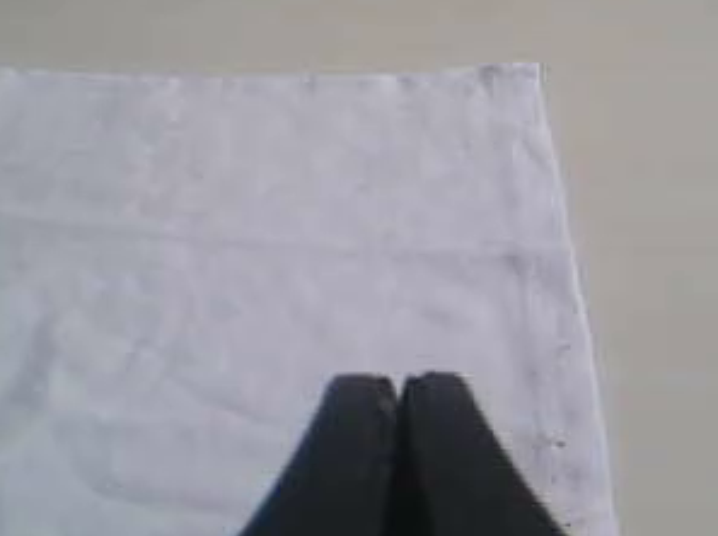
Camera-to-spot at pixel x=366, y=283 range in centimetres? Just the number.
42.2
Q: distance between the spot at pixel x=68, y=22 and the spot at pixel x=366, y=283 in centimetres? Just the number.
24.3
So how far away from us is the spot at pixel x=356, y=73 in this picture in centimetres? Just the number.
53.3
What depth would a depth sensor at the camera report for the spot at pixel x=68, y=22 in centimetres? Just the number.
57.3
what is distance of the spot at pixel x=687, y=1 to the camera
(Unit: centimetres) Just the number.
58.1
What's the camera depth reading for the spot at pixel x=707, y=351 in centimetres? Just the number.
39.3
